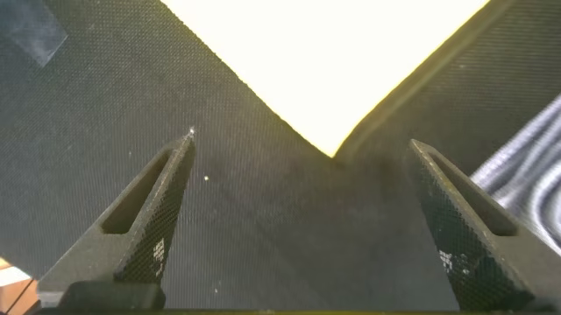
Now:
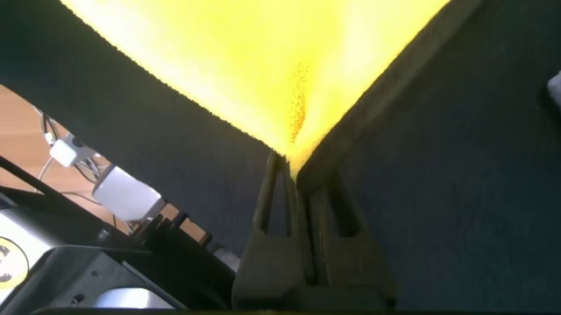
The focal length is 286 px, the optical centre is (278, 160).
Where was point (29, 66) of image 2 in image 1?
out of view
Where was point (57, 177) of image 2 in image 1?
out of view
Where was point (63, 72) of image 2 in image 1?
out of view
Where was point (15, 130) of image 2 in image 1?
out of view
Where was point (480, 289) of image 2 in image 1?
out of view
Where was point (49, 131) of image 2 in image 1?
out of view
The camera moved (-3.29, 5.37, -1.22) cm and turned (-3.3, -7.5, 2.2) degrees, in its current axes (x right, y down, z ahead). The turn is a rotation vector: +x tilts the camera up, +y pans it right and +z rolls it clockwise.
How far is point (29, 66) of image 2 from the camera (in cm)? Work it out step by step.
Same point in image 1: out of view, so can't triangulate
Depth ≈ 20.1 cm
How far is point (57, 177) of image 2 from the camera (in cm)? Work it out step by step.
Same point in image 1: out of view, so can't triangulate
Depth ≈ 110.1 cm
